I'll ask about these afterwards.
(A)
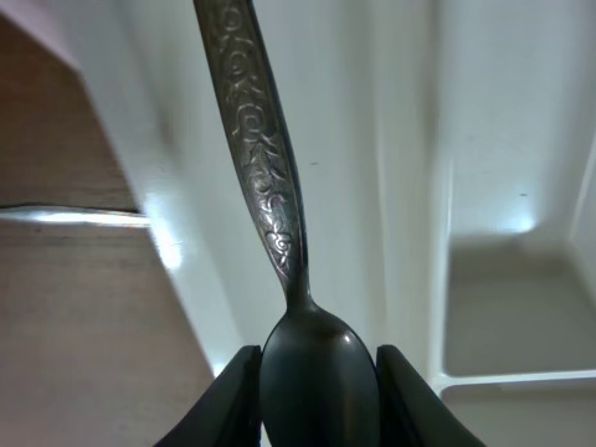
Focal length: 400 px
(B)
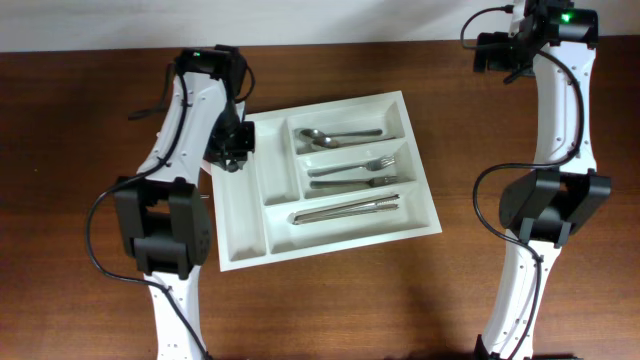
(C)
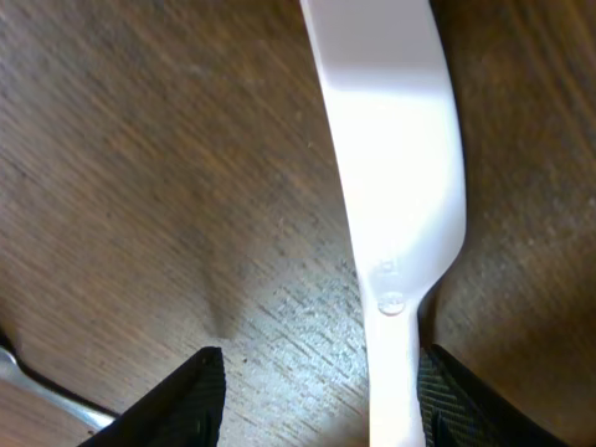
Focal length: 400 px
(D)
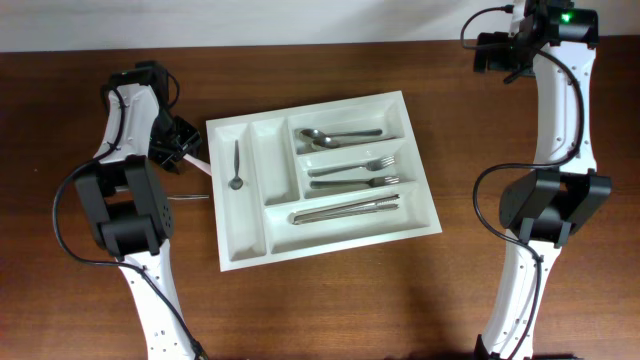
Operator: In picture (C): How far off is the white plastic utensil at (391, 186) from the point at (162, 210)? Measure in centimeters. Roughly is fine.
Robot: Approximately 5 cm.
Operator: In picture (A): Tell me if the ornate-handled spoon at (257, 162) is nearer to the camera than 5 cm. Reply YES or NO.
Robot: NO
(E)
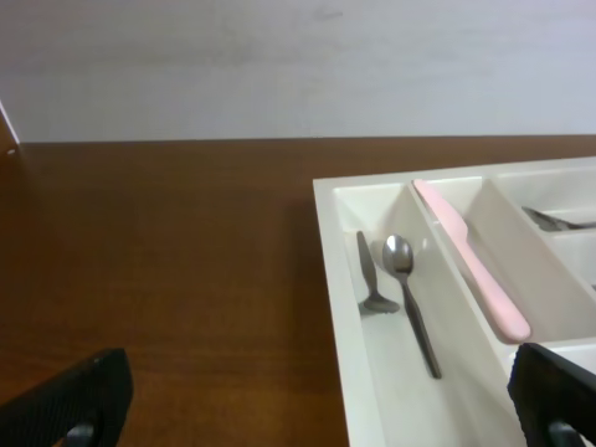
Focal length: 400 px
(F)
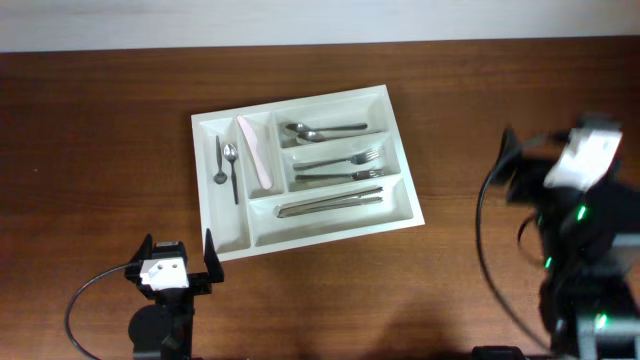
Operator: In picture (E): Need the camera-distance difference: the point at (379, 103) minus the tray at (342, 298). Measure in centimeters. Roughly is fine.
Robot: Around 29 cm deeper.
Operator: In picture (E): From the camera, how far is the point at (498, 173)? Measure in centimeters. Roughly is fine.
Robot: Depth: 39 cm.
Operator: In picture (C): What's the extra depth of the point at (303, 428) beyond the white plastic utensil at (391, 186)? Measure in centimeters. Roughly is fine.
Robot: It's 5 cm farther away.
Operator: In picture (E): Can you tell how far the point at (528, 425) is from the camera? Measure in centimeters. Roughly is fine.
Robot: Approximately 9 cm.
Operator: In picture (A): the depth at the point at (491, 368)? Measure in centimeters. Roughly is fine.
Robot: It's about 17 cm away.
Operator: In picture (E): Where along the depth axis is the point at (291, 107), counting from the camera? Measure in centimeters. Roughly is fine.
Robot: Around 59 cm.
